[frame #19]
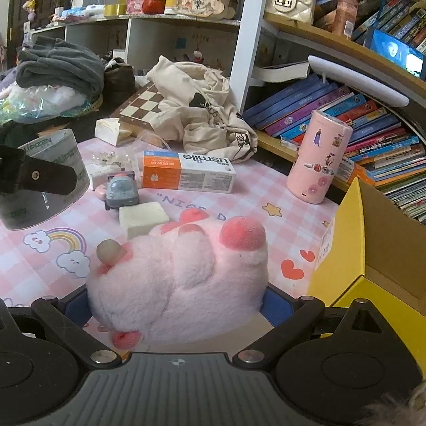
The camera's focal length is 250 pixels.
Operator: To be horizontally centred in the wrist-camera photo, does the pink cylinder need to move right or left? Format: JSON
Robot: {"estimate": "left"}
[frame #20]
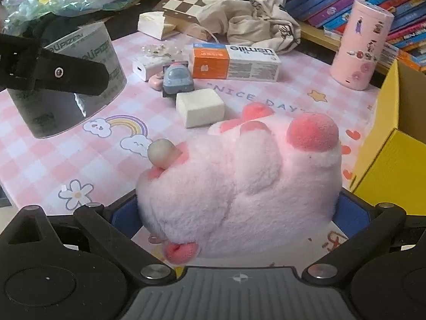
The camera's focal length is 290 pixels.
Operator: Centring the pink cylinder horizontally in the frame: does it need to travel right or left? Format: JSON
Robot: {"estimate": "left"}
